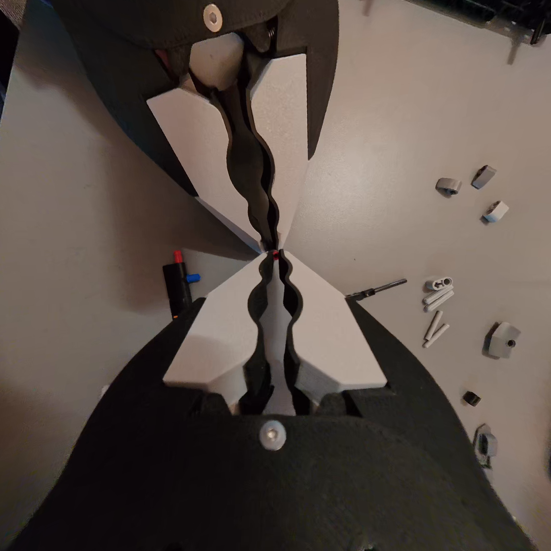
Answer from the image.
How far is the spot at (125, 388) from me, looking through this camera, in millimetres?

62 millimetres

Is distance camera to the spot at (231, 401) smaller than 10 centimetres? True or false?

true

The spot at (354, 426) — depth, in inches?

2.0 inches

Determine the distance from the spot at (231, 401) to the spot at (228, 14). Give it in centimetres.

12.4 centimetres

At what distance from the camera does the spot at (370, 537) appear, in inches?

1.5 inches

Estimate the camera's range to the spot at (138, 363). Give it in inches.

2.7 inches

